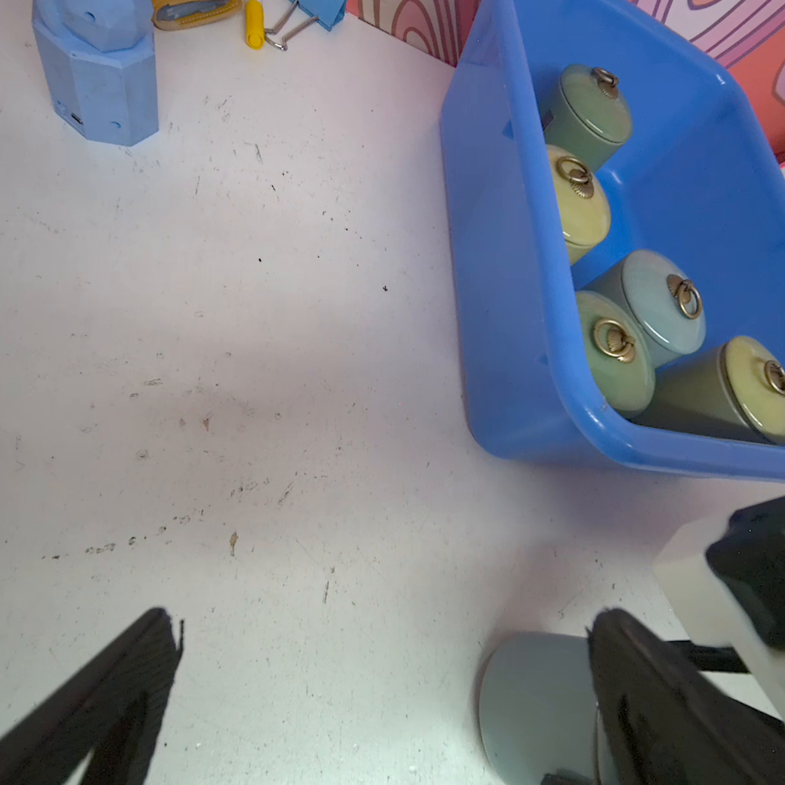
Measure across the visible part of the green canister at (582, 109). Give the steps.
Real span ≈ 7.7 cm
Opposite edges: (552, 90), (628, 139)
Apparent span = √((628 − 552)² + (139 − 90)²) = 90 px
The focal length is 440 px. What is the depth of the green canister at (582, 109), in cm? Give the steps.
Depth = focal length × real span / apparent span = 440 × 7.7 / 90 = 37.6 cm
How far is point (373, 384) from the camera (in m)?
0.298
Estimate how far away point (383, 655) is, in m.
0.241
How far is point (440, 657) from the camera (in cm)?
25.3
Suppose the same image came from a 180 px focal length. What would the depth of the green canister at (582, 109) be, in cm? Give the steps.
Depth = focal length × real span / apparent span = 180 × 7.7 / 90 = 15.4 cm
